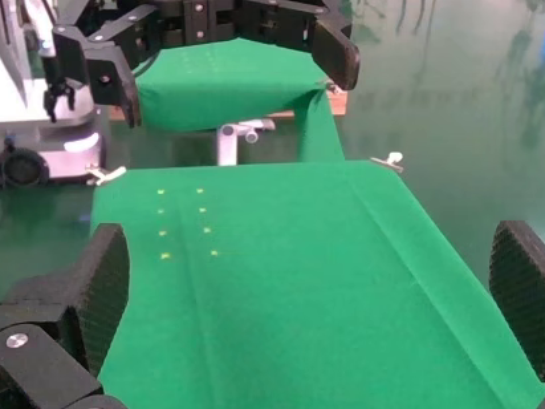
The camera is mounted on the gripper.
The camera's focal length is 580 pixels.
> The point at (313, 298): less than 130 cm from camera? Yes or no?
yes
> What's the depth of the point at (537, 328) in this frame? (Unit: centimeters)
roughly 12.5 cm
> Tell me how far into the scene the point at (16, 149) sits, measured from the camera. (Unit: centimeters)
roughly 208.4 cm
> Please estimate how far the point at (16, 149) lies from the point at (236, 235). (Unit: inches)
roughly 58.2 in
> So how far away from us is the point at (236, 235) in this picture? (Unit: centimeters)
roughly 91.4 cm
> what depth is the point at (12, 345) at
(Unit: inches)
roughly 3.9 in
